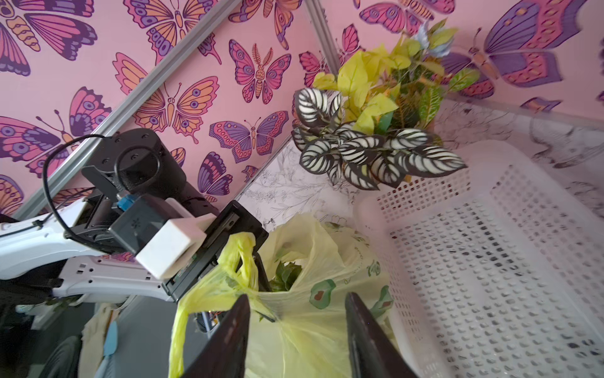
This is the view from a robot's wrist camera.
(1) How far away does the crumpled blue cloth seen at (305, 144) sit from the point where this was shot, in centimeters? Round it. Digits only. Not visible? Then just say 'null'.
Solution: null
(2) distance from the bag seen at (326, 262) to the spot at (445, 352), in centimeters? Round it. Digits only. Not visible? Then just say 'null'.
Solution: 30
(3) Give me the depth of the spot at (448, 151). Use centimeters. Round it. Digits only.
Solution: 25
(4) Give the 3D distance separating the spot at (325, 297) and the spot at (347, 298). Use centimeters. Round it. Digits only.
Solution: 12
